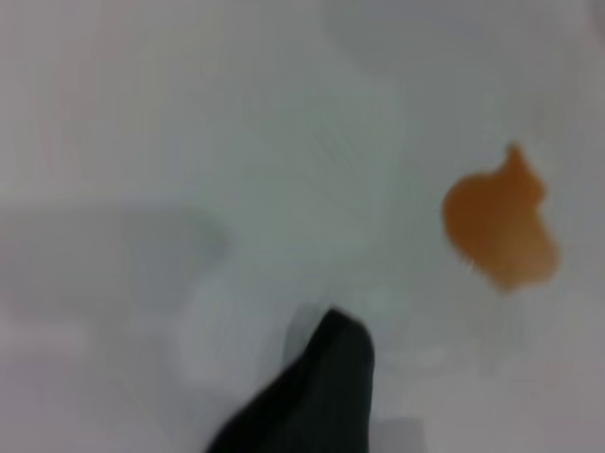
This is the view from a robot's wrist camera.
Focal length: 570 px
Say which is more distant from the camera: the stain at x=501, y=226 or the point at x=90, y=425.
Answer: The stain at x=501, y=226
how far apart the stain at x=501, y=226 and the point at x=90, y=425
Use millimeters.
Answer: About 214 millimetres
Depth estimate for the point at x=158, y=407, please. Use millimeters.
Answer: About 245 millimetres
